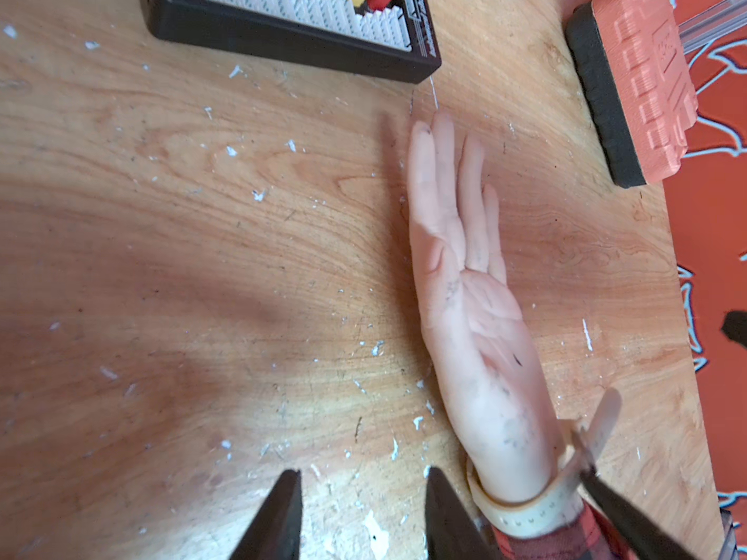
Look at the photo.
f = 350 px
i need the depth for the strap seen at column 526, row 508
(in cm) 16.4 centimeters
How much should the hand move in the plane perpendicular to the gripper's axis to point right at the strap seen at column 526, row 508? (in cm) right 7.7 centimeters and down 7.3 centimeters
